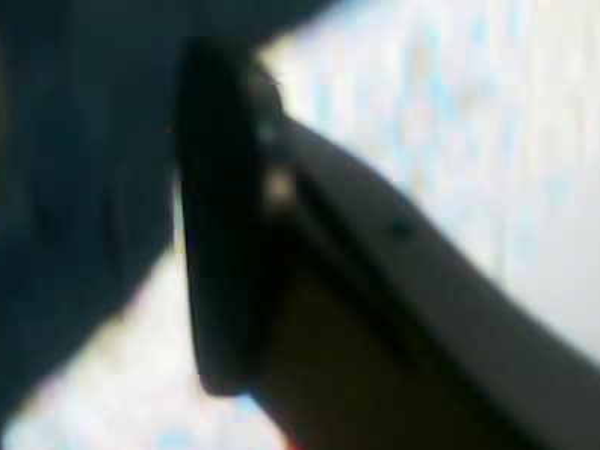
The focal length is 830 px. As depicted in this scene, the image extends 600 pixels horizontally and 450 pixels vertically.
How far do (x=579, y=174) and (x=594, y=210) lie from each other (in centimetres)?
2.3

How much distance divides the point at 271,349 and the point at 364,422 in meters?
0.019

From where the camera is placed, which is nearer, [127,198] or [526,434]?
[526,434]

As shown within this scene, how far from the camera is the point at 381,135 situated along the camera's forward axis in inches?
11.32

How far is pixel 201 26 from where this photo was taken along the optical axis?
22.6cm

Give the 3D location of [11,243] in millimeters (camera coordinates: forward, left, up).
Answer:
(219, 78, -6)

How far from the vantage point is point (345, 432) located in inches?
3.36

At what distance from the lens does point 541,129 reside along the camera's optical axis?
1.101 ft

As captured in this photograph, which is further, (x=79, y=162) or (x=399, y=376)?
(x=79, y=162)

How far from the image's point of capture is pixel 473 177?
1.062 ft

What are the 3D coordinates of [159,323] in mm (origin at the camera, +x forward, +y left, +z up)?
(266, 45, -32)

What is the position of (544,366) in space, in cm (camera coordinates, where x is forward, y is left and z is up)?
(7.1, -1.7, -1.0)

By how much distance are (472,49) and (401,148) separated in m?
0.040

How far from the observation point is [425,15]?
27.9 centimetres

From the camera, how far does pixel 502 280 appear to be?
0.356 m

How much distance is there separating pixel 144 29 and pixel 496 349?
165 millimetres

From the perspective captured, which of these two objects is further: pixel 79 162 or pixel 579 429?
pixel 79 162

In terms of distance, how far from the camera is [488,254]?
345 millimetres

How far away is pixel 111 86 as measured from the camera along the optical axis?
21.6 cm

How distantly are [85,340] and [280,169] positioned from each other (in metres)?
0.173

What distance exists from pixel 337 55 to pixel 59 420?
0.143 m
